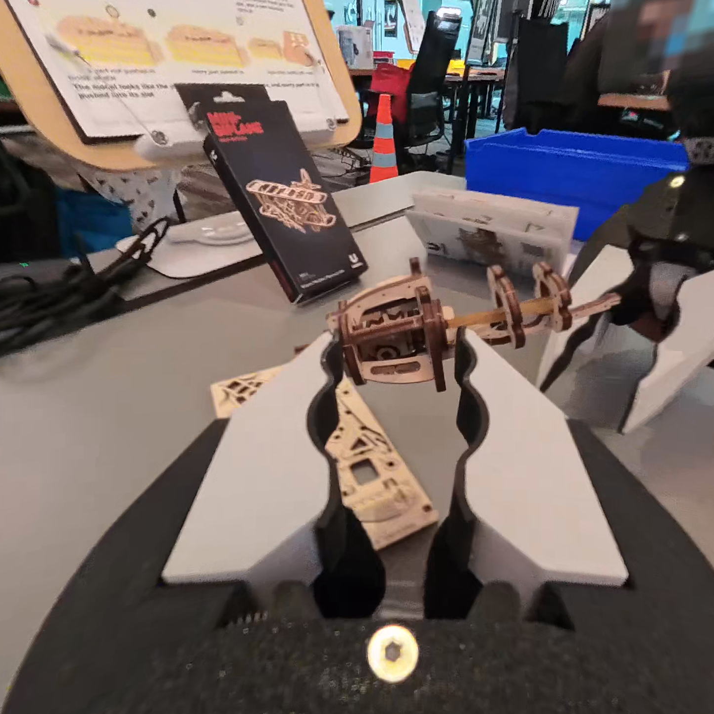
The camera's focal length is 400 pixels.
camera depth of the wooden model near x=397, y=338:
145 millimeters
camera depth of the spot at pixel x=325, y=601:
172 millimeters
camera depth of the counter near x=78, y=441:
265 millimeters
camera depth of the spot at pixel x=138, y=413:
284 millimeters
